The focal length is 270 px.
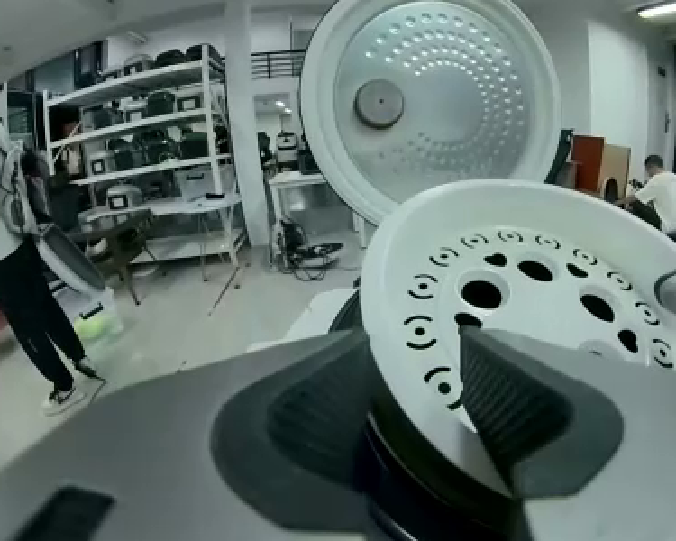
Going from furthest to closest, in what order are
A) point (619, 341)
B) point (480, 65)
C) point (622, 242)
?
point (480, 65) > point (622, 242) > point (619, 341)

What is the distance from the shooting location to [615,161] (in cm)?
181.5

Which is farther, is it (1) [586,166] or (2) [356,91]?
(1) [586,166]

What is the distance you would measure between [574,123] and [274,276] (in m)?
3.600

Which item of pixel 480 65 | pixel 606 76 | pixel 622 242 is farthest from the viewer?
pixel 606 76

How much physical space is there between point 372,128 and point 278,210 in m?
2.264

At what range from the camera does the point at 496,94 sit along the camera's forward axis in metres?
0.196

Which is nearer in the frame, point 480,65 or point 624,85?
point 480,65

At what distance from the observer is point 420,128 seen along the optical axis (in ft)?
0.698

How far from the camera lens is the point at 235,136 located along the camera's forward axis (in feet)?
8.333

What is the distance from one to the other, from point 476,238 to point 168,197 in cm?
343.1

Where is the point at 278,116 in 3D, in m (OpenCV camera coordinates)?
(-1.634, -3.671, 6.127)

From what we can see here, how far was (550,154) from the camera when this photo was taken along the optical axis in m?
0.207

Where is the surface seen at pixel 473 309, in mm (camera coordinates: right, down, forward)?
(77, 26, 148)

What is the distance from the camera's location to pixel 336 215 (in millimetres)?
3225

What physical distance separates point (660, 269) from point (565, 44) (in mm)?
3754

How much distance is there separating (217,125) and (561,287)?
114.03 inches

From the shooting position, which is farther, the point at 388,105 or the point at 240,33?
the point at 240,33

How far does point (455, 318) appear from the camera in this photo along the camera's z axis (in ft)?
0.488

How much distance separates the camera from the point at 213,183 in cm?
234.8

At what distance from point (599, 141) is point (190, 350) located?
3991 mm

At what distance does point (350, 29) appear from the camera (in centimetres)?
17.3

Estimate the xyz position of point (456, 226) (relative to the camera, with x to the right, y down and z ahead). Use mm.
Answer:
(82, -29, 175)
